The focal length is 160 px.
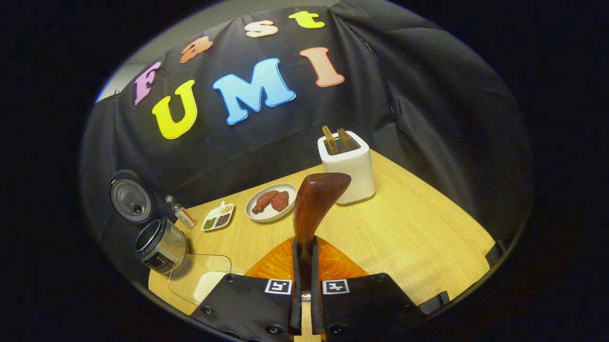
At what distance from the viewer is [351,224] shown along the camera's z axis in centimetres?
33.3

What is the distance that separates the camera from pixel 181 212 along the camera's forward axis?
467 millimetres

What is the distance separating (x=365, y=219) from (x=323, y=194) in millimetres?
290

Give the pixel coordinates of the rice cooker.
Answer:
(160, 244)

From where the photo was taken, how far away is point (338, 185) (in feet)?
0.32

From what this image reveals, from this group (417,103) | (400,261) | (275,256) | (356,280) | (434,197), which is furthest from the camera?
(417,103)

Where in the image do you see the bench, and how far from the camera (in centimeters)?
(404, 228), 25.8 centimeters

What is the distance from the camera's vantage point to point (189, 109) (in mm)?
536

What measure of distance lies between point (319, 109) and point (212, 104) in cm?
54.0

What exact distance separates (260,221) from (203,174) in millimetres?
518

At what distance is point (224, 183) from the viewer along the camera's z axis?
0.75 meters

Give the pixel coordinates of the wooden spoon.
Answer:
(314, 204)

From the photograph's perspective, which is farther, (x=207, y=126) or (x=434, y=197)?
(x=207, y=126)

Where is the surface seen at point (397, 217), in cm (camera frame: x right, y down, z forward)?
(21.2, 11.6, 29.3)

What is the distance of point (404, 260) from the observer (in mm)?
192

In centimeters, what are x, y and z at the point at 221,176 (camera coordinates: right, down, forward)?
(-45.0, 2.2, 72.9)

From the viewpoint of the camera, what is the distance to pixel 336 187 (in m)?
0.10

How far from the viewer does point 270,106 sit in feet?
2.14

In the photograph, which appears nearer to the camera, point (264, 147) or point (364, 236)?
point (364, 236)

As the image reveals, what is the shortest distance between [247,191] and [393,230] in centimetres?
63.9
